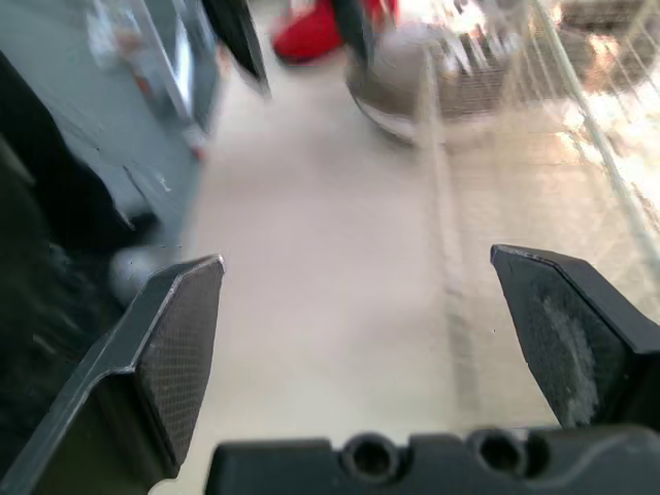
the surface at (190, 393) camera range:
76 millimetres
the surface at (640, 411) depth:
59 millimetres
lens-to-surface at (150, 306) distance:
70 millimetres
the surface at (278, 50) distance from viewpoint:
444 millimetres
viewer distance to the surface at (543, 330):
78 millimetres
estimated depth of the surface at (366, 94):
344 millimetres
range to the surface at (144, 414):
63 millimetres
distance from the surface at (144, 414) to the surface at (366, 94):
328 millimetres
